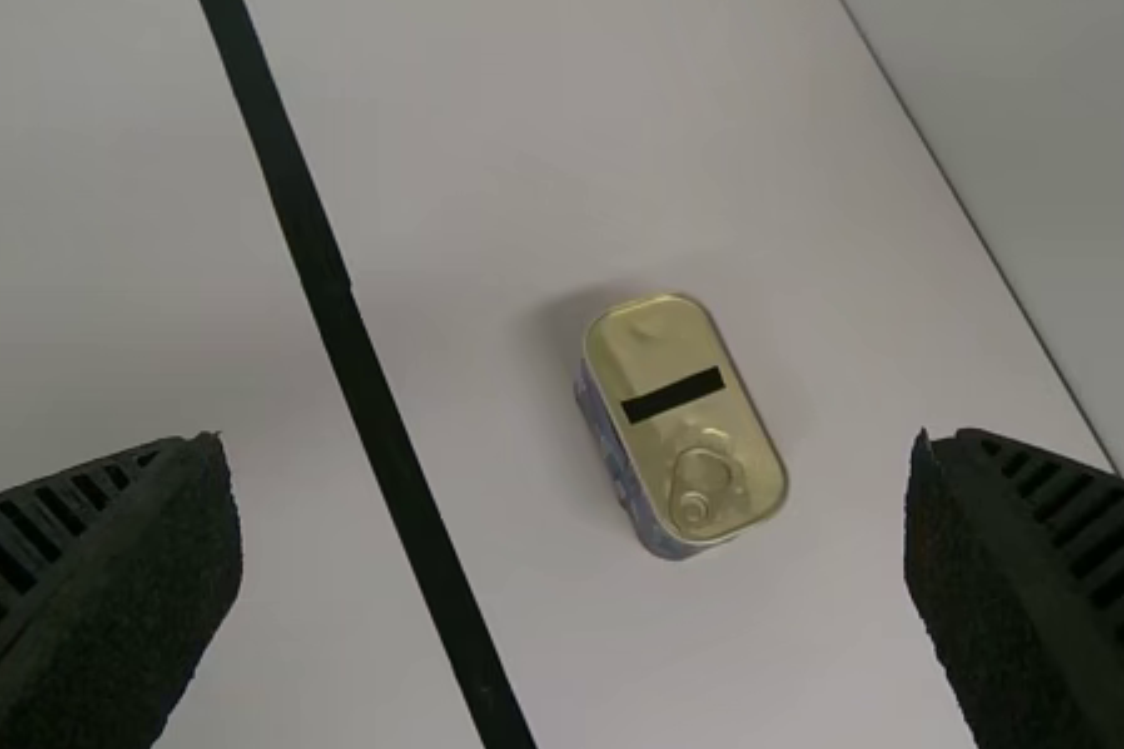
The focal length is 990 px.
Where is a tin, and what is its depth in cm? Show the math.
Location: (687, 449)
Edge pixels: (616, 307), (727, 537)
Span in pixels = sqrt((727 - 616)**2 + (537 - 307)**2) = 255 px
Physical span ~ 10.0 cm
Depth = focal length * physical span / span in pixels = 990 * 10.0 / 255 = 38.8 cm
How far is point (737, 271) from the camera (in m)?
0.467
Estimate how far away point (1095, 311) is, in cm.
45.5
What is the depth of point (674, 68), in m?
0.503
